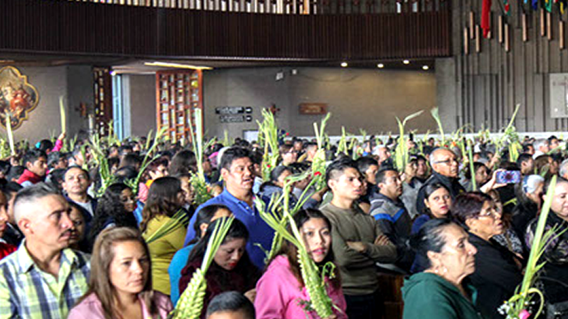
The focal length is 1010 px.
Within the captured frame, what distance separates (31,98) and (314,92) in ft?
23.2

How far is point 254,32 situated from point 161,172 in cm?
1475

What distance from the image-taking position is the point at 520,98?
76.1ft

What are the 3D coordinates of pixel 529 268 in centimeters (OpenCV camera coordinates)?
(88, 39, 359)

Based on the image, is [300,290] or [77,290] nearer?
[77,290]

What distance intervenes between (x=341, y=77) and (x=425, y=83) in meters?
2.67

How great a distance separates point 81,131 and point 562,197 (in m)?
12.5

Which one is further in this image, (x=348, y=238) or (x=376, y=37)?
(x=376, y=37)

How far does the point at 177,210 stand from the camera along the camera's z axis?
516 cm

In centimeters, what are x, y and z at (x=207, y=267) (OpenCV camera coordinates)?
(-24, 34, 319)

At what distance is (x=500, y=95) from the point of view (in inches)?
919

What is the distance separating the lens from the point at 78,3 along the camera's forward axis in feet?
61.3

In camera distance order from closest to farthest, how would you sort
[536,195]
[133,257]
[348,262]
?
[133,257] → [348,262] → [536,195]

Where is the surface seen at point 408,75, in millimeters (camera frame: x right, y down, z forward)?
(3223, -2176, 26106)

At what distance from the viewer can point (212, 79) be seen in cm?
2411

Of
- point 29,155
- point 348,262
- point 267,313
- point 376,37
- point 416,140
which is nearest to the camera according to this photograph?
point 267,313

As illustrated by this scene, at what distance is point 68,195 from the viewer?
6.00 m

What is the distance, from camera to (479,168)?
315 inches

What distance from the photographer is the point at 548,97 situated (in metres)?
23.0

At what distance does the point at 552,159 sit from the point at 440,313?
17.1ft

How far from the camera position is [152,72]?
80.5ft

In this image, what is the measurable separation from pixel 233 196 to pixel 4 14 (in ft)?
43.3
